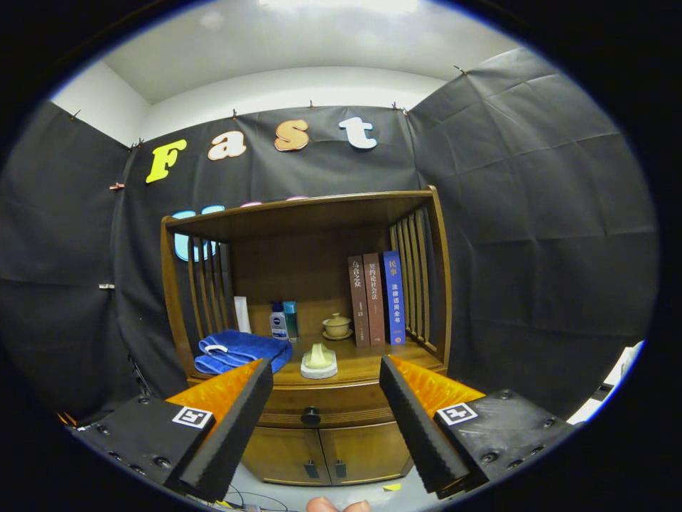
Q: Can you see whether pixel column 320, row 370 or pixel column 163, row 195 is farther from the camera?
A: pixel column 163, row 195
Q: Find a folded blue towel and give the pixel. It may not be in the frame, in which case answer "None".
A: column 241, row 349
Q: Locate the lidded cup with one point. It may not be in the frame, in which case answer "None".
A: column 337, row 327
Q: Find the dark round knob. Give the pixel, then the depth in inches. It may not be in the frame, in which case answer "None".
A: column 311, row 417, 12.3 inches
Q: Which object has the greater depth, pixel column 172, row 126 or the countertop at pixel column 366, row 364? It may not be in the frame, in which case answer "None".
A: pixel column 172, row 126
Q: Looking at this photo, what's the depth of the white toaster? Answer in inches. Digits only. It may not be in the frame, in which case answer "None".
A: None
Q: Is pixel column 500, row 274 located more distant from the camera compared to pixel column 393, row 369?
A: Yes.
